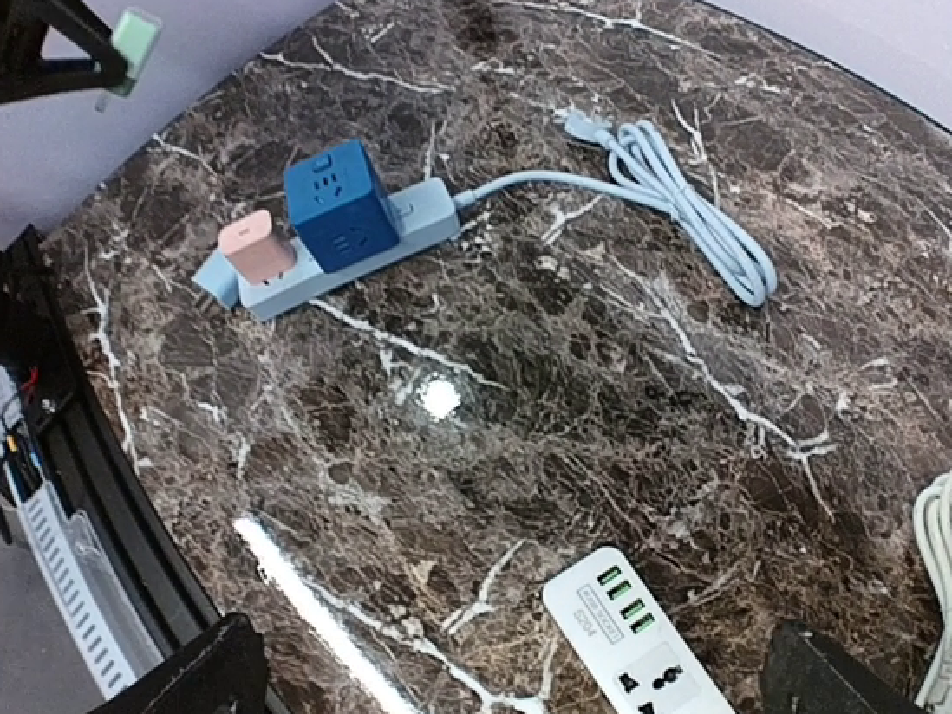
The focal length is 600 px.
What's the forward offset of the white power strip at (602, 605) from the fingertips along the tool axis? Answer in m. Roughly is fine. approximately 0.14 meters
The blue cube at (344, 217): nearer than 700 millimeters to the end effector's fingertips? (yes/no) yes
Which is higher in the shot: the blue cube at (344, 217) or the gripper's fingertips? the blue cube at (344, 217)
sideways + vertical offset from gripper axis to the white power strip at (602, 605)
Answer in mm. right 44 millimeters / down 151 millimeters
